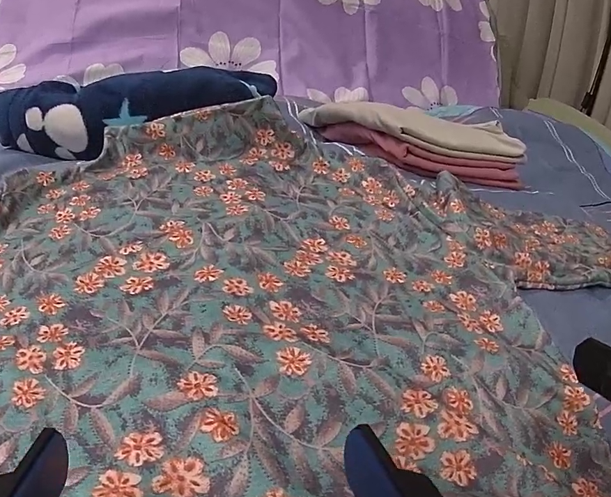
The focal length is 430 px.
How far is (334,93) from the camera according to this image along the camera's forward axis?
40.50 inches

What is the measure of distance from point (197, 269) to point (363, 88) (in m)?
0.93

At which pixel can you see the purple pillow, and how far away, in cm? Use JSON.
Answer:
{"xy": [249, 5], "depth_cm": 95.2}

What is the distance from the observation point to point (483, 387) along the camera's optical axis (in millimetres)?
230

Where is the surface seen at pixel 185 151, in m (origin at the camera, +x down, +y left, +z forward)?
(-0.101, 0.117, 0.413)

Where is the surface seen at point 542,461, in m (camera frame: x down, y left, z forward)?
(0.109, -0.143, 0.193)

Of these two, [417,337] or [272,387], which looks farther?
[417,337]

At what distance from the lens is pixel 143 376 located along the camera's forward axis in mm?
188

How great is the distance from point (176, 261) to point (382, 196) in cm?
22.1

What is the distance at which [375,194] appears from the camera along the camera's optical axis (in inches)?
16.44

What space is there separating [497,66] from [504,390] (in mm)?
1296

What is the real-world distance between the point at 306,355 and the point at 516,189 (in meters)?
0.44

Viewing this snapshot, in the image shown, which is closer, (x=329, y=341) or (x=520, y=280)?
(x=329, y=341)

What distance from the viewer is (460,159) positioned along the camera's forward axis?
0.47 m

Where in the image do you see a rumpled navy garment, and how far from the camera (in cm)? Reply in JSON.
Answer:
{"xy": [116, 110], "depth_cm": 41.5}

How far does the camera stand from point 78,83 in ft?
2.75

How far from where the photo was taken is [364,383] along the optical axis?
0.681ft

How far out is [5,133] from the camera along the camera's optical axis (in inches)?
16.92

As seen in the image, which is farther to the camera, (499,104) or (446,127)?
(499,104)
